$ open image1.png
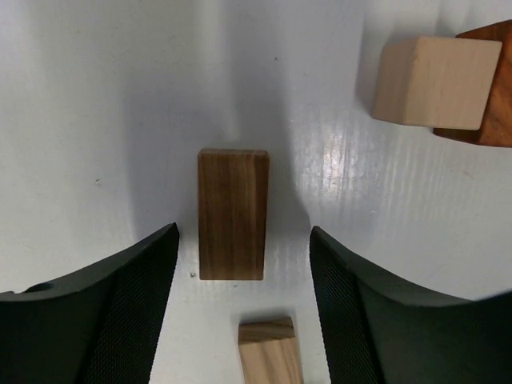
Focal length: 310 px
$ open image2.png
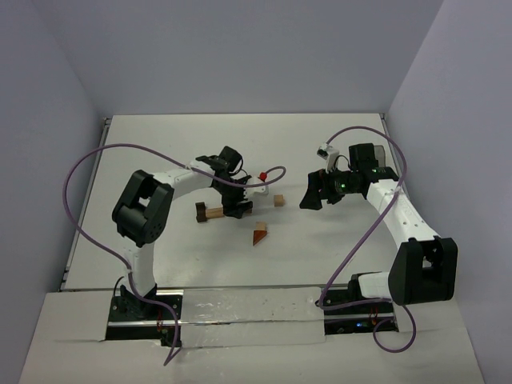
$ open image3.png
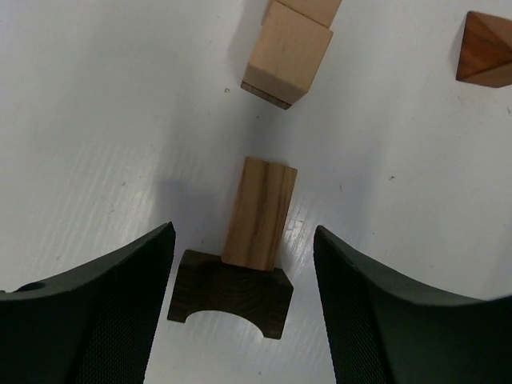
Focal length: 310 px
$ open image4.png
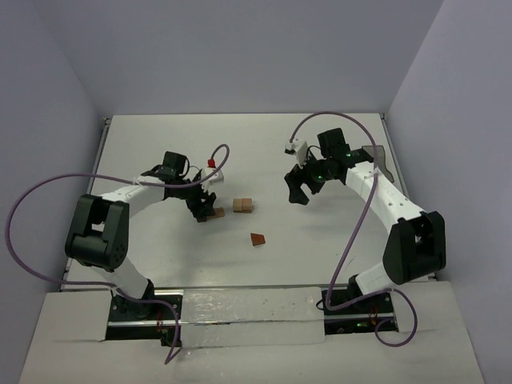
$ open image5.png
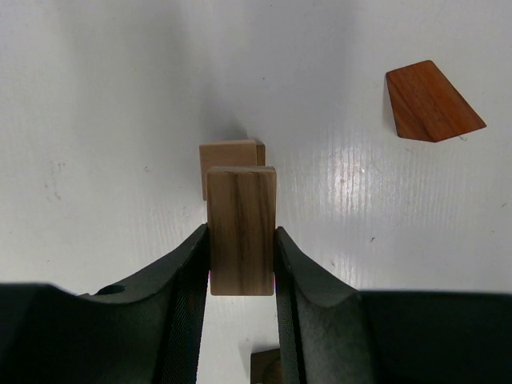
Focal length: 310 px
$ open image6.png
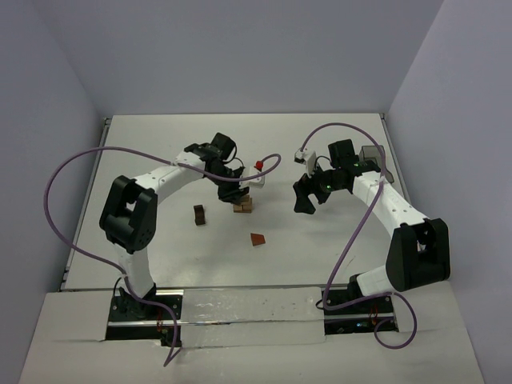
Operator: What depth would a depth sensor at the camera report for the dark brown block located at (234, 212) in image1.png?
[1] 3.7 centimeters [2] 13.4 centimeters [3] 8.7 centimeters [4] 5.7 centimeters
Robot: 2
